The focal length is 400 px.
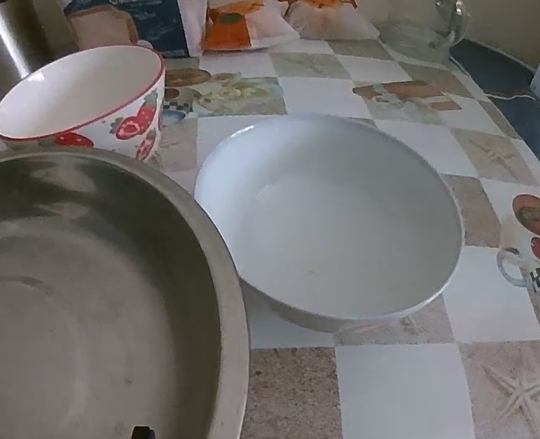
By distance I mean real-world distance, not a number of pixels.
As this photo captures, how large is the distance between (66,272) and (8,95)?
157 mm

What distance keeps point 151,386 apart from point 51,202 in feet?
0.348

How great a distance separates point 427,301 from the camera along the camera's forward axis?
13.3 cm

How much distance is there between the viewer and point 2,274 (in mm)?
160

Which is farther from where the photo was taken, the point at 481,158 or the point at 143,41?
the point at 143,41

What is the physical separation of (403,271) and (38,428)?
6.43 inches

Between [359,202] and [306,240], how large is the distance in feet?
0.118

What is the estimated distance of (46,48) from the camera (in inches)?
14.98

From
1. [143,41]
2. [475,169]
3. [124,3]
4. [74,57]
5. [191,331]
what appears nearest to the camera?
[191,331]

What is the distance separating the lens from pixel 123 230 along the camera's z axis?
0.538ft

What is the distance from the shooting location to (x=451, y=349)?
17.8 centimetres

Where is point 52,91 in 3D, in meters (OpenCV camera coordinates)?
(-0.148, -0.104, 0.251)

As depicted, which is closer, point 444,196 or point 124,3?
point 444,196

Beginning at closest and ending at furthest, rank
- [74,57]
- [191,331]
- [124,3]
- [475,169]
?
[191,331] → [74,57] → [475,169] → [124,3]

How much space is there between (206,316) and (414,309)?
72 millimetres

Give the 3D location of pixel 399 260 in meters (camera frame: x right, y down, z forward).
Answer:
(0.058, 0.015, 0.172)

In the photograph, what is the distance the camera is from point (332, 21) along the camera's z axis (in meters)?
0.400

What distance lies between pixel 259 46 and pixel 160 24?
9.5cm

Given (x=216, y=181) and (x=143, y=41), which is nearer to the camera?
(x=216, y=181)

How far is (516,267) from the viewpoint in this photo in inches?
8.59

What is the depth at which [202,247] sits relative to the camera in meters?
0.130

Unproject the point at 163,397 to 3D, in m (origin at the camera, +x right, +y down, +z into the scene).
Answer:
(-0.036, 0.061, 0.124)

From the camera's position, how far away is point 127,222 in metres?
0.162
